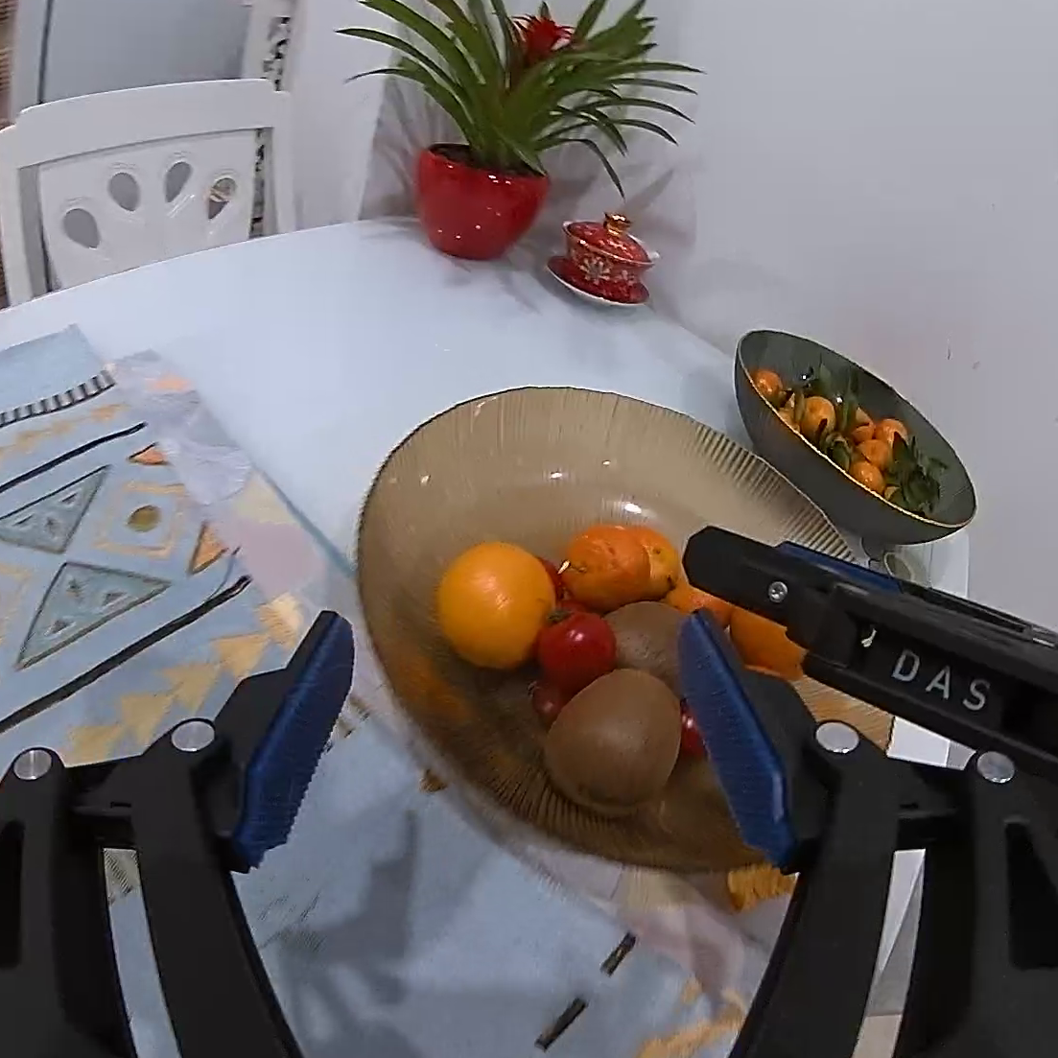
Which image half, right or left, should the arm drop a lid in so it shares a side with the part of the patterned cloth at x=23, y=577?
left
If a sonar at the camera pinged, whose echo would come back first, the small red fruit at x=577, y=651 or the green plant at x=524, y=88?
the small red fruit
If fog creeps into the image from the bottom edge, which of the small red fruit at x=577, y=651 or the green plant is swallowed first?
the small red fruit
